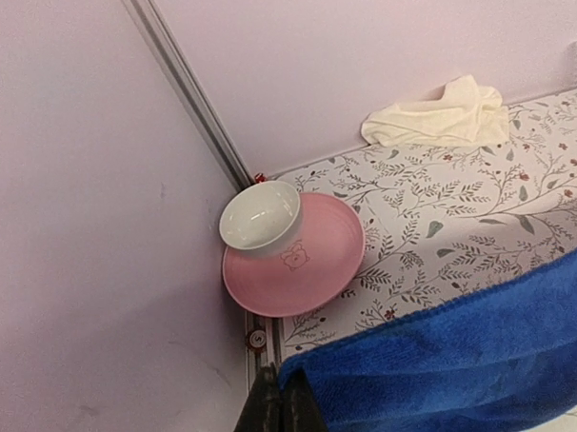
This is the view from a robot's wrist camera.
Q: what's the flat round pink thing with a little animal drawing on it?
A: a plate
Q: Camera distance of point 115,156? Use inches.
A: Depth: 10.8 inches.
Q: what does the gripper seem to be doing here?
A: handling a blue cloth
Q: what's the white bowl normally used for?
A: it's used for holding food like soup or rice.
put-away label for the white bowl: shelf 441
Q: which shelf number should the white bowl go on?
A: the white bowl should go on shelf 441.
